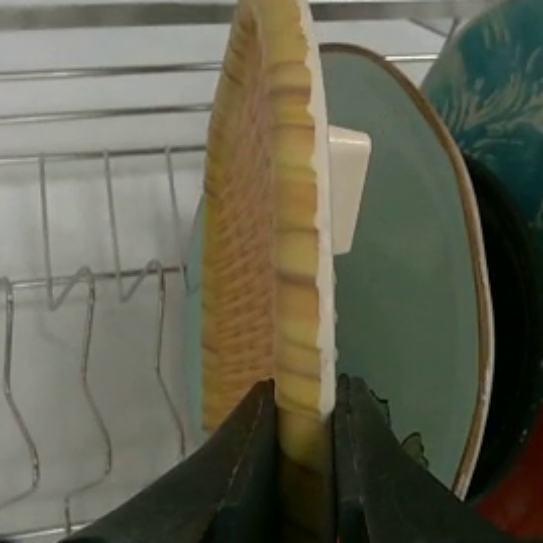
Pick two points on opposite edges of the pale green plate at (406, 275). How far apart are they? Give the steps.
Actual span ≈ 10.6 cm
Opposite edges: (400, 73), (419, 436)
Apparent span = √((419 − 400)² + (436 − 73)²) = 363 px
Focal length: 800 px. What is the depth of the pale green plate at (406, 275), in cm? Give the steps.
Depth = focal length × actual span ÷ apparent span = 800 × 10.6 ÷ 363 = 23.4 cm
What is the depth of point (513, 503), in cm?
29.5
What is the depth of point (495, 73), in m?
0.309
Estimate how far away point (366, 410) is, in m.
0.121
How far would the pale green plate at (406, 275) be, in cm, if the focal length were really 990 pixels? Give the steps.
Depth = focal length × actual span ÷ apparent span = 990 × 10.6 ÷ 363 = 28.9 cm
